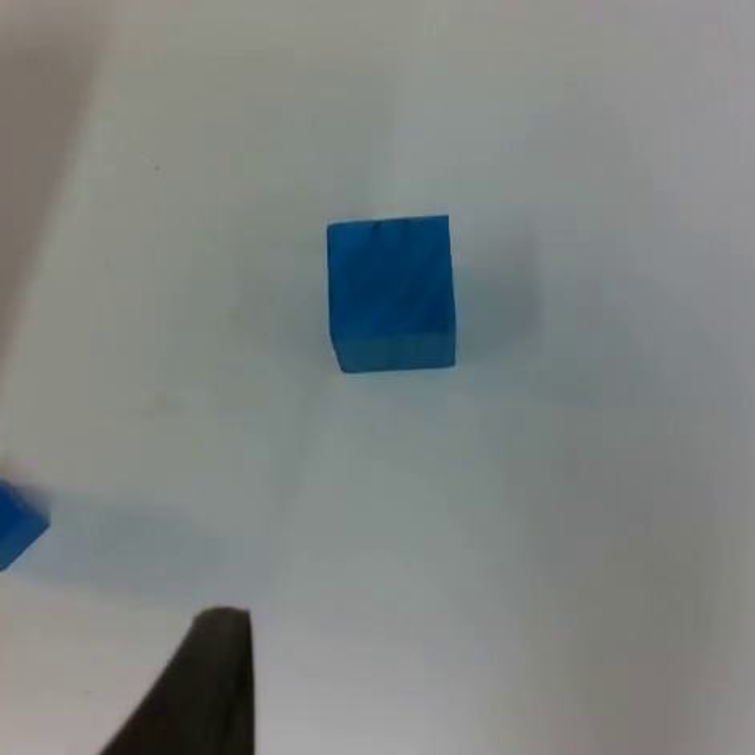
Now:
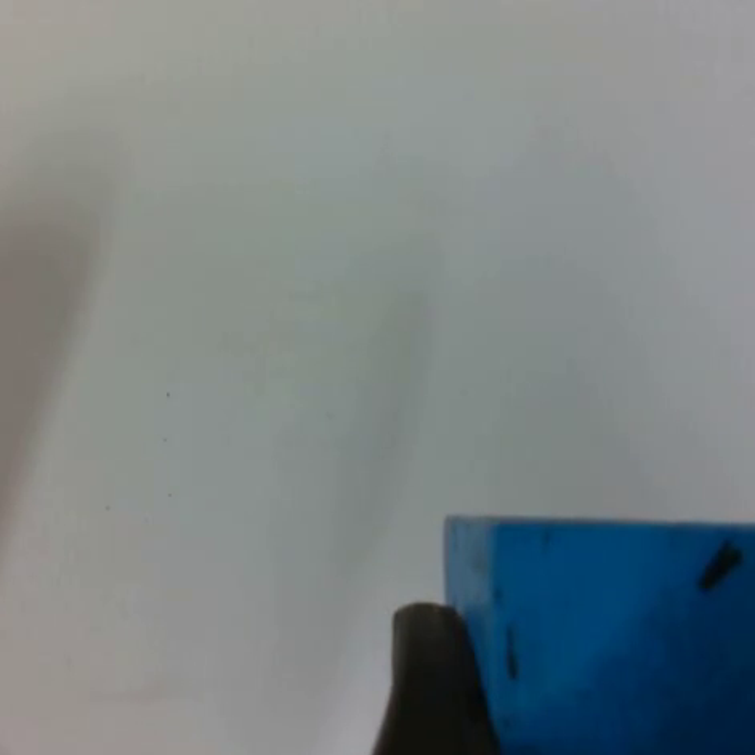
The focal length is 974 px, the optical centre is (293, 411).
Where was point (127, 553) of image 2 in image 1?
[125, 298]
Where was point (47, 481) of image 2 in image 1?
[52, 240]
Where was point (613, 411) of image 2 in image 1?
[553, 161]
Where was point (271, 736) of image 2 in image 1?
[252, 439]
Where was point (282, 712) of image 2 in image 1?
[262, 420]
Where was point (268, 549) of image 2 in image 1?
[248, 289]
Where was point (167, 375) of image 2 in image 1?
[156, 146]
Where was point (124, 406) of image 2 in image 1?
[118, 173]
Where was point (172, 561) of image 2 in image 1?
[164, 303]
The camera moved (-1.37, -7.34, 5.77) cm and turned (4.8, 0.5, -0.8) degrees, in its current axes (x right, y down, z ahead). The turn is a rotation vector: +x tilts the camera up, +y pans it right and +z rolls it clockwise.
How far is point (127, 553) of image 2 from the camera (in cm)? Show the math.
Match in image 1: (125, 298)
Lens distortion: small
With the camera's turn undone = (125, 298) rotated by (-4.8, -0.5, 0.8) degrees = (118, 378)
Disparity in y = 378 - 553 = -175 px
Pixels from centre = 378 - 411 = -33 px
Depth = (focal length * move down - pixels from centre * move ahead) / disparity = (974 * (-7.34) - (-33) * 5.77) / (-175) = (-7149.16 - (-190.41)) / (-175) = -6958.75 / (-175) = 39.8 cm
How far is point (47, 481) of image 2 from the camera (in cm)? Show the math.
Match in image 1: (52, 240)
Lens distortion: small
With the camera's turn undone = (52, 240) rotated by (-4.8, -0.5, 0.8) degrees = (48, 319)
Disparity in y = 319 - 481 = -162 px
Pixels from centre = 319 - 411 = -92 px
Depth = (focal length * move down - pixels from centre * move ahead) / disparity = (974 * (-7.34) - (-92) * 5.77) / (-162) = (-7149.16 - (-530.84)) / (-162) = -6618.32 / (-162) = 40.9 cm
